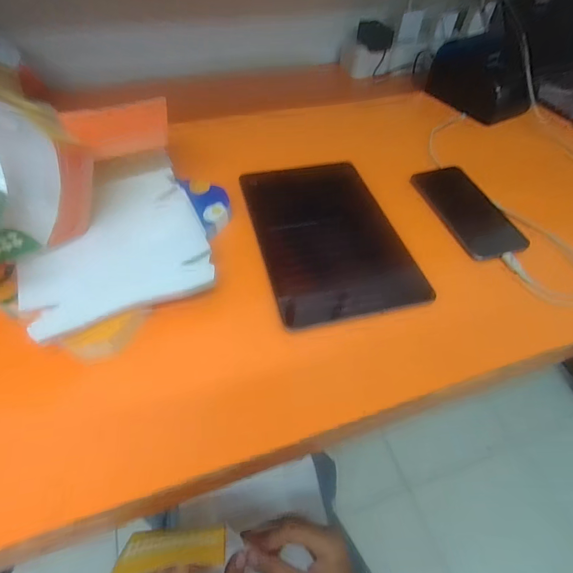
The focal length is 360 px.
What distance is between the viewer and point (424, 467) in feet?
3.767

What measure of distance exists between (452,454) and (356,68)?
1112mm

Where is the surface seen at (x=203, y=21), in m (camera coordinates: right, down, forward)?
(-0.170, -0.542, 0.730)

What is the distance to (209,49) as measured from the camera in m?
0.756

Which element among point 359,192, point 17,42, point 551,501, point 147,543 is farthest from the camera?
point 551,501

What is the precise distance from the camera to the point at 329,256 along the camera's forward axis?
40.1cm

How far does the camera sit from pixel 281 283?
0.377m

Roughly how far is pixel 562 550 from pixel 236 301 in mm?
1287

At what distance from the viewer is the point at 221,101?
2.609 feet

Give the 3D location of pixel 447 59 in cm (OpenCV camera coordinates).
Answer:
(28.1, -39.6, 62.3)

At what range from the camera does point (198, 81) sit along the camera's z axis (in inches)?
30.58

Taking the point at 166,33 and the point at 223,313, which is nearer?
the point at 223,313

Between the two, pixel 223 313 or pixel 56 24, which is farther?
pixel 56 24

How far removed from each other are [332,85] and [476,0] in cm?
30.5

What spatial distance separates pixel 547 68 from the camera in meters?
0.801

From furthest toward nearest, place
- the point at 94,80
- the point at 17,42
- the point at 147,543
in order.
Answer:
1. the point at 94,80
2. the point at 17,42
3. the point at 147,543

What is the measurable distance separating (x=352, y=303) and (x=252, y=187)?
21.0 cm

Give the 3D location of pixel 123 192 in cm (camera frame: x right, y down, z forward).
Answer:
(-18.7, -10.8, 41.1)

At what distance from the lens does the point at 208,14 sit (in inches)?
28.55

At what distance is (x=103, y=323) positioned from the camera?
1.060 ft

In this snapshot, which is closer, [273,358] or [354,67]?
[273,358]

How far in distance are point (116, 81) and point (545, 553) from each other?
165.4 cm

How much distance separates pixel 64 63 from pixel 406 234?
27.34 inches
